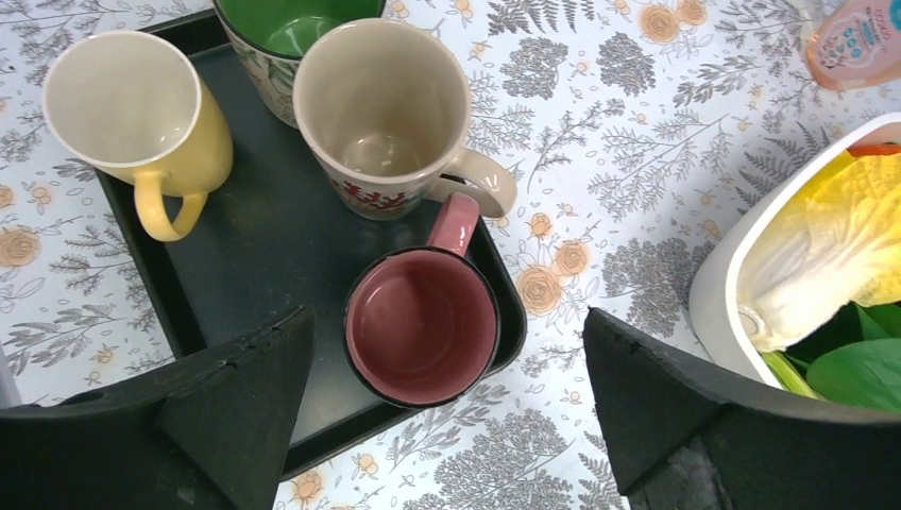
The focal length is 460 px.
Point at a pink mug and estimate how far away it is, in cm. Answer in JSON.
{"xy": [421, 316], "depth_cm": 35.3}
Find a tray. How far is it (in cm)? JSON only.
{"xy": [276, 252], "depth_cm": 35.3}
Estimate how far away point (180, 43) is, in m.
0.351
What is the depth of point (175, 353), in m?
0.309
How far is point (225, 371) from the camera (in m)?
0.092
